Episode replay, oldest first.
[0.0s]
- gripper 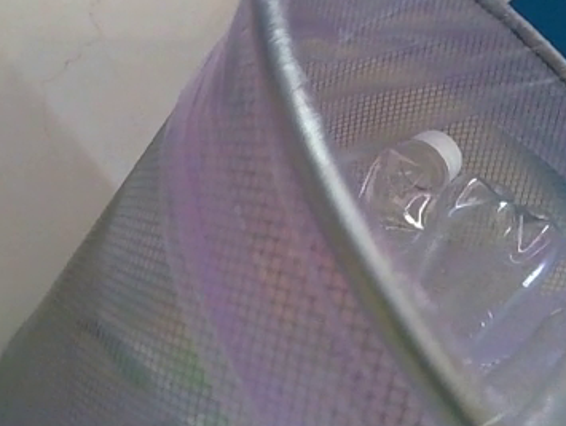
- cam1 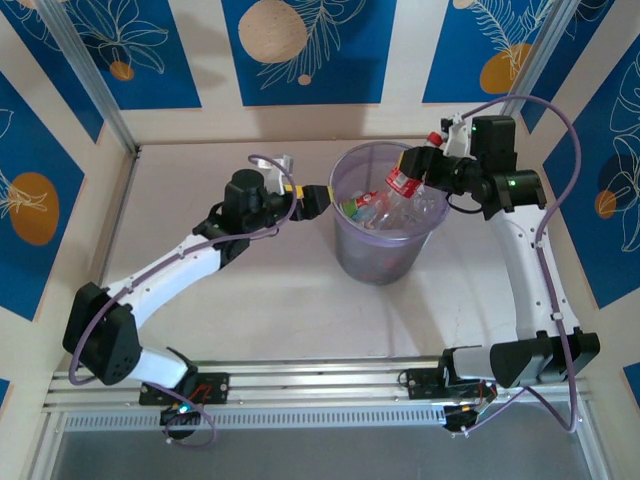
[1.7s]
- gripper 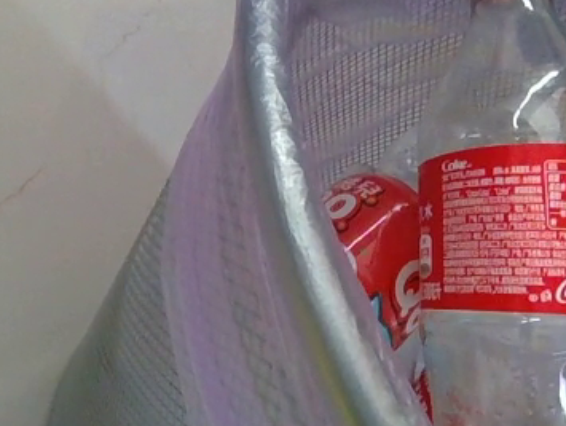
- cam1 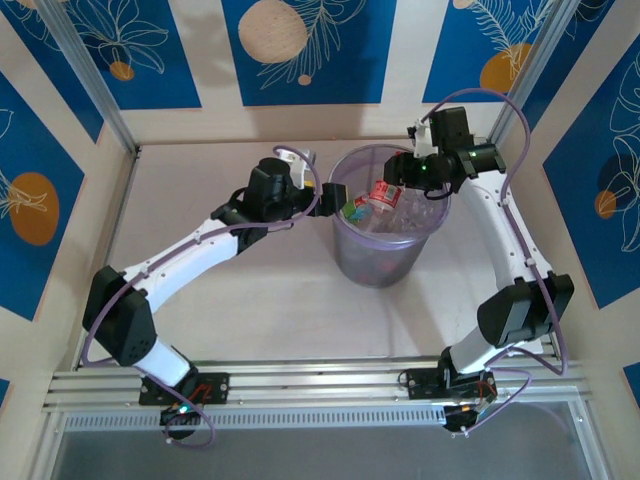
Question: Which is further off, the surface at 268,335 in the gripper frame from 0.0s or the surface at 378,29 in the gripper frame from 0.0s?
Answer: the surface at 378,29 in the gripper frame from 0.0s

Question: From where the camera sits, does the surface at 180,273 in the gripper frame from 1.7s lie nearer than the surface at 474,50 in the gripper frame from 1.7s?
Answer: yep

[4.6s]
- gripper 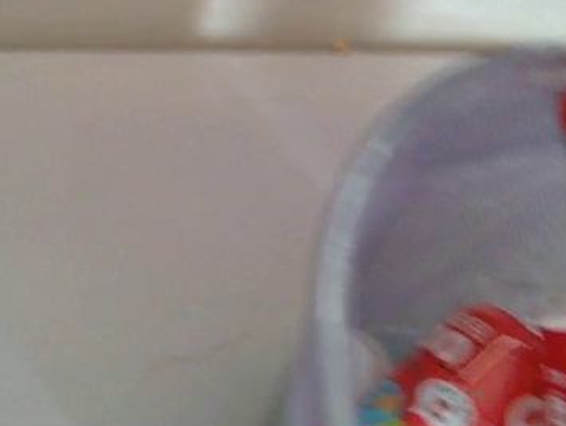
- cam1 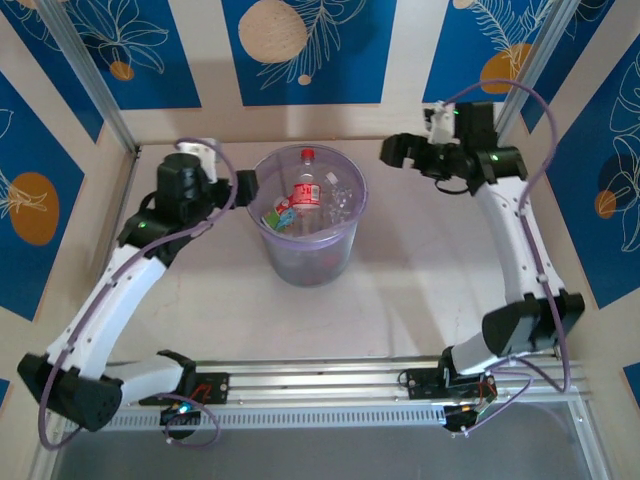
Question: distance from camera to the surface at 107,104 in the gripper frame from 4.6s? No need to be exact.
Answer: about 52 centimeters

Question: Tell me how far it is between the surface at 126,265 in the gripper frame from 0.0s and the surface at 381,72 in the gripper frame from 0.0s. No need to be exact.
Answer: about 17 centimeters

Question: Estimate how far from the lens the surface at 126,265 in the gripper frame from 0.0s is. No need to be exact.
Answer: about 18 centimeters

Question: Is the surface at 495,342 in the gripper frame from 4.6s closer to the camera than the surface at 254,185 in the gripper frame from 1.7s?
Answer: nope

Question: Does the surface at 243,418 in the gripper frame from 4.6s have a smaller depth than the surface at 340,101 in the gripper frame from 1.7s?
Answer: nope

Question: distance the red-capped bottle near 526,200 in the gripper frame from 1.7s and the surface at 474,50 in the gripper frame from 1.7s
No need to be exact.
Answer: about 6 centimeters

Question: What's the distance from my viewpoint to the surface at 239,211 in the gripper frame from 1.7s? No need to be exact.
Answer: about 10 centimeters

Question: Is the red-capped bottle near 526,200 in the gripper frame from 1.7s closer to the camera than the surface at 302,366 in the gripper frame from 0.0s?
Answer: nope

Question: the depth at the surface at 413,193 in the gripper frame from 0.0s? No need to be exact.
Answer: about 32 centimeters

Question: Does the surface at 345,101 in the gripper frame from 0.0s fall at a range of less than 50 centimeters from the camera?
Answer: yep

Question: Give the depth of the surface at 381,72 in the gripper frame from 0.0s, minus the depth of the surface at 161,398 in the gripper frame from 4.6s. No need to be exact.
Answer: -11 centimeters

